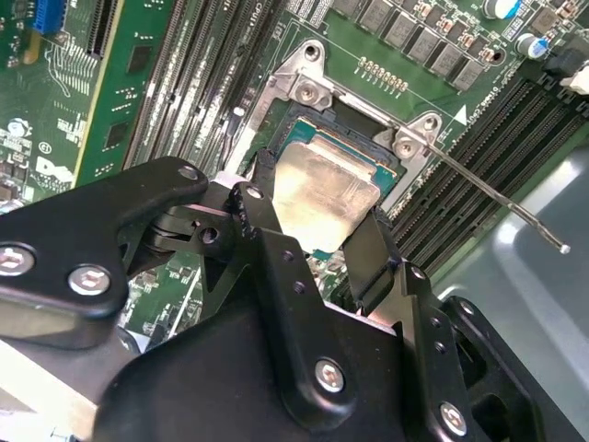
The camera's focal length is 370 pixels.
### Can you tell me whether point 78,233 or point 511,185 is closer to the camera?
point 78,233

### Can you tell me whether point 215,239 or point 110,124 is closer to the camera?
point 215,239

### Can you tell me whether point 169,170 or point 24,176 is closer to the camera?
point 169,170

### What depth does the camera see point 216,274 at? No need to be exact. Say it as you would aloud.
eleven centimetres

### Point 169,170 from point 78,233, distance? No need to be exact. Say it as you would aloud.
four centimetres

